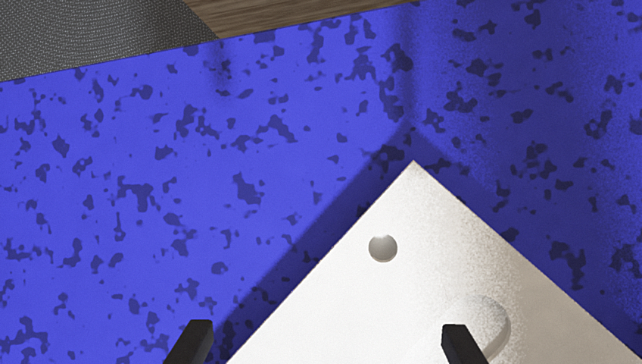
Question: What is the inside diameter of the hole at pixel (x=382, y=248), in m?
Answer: 0.014m

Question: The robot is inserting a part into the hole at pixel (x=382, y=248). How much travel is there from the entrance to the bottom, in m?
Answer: 0.008m

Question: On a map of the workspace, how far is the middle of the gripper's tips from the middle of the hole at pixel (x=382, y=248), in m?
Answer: 0.033m

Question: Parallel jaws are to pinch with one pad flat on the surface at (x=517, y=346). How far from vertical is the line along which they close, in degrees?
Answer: 0°

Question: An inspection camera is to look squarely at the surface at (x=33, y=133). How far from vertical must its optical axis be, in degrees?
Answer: 0°

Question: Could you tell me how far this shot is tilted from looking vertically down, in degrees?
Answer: 9°

